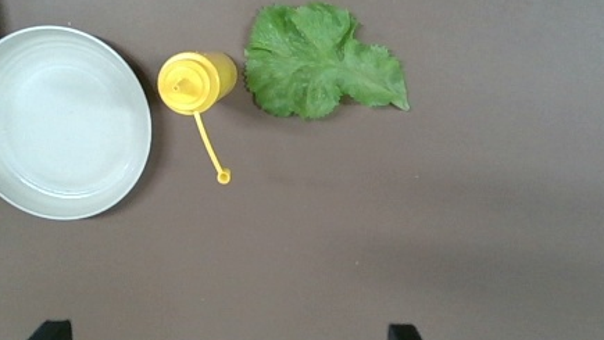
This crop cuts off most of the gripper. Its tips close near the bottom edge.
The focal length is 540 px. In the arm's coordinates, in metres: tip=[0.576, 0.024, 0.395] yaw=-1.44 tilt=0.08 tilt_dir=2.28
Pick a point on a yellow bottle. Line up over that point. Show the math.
Yellow bottle: at (193, 79)
Going straight down, the gripper lands at: (281, 138)
Offset right in the picture ≈ -0.058 m
Offset up in the picture ≈ 0.067 m
Picture right, in the arm's axes = (cos(yaw), sin(yaw)) = (cos(-1.44), sin(-1.44)) = (0.130, -0.991)
Picture up, in the arm's axes = (-sin(yaw), cos(yaw)) = (0.991, 0.130)
Move = offset right × picture right + offset up × picture up = -0.058 × (0.130, -0.991) + 0.067 × (0.991, 0.130) = (0.059, 0.066) m
Target = tip + move = (0.576, 0.024) + (0.059, 0.066) = (0.635, 0.090) m
Distance to move = √(0.059² + 0.066²) = 0.089 m
Lined up before moving (within 0.02 m)? 0.089 ≥ 0.02, so no
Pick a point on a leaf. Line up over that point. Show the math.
Leaf: at (304, 58)
Going straight down, the gripper lands at: (281, 138)
Offset right in the picture ≈ 0.024 m
Offset up in the picture ≈ 0.080 m
Picture right, in the arm's axes = (cos(yaw), sin(yaw)) = (cos(-1.44), sin(-1.44)) = (0.130, -0.991)
Picture up, in the arm's axes = (-sin(yaw), cos(yaw)) = (0.991, 0.130)
Move = offset right × picture right + offset up × picture up = 0.024 × (0.130, -0.991) + 0.080 × (0.991, 0.130) = (0.082, -0.013) m
Target = tip + move = (0.576, 0.024) + (0.082, -0.013) = (0.658, 0.011) m
Distance to move = √(0.082² + (-0.013)²) = 0.083 m
Lined up before moving (within 0.02 m)? 0.083 ≥ 0.02, so no
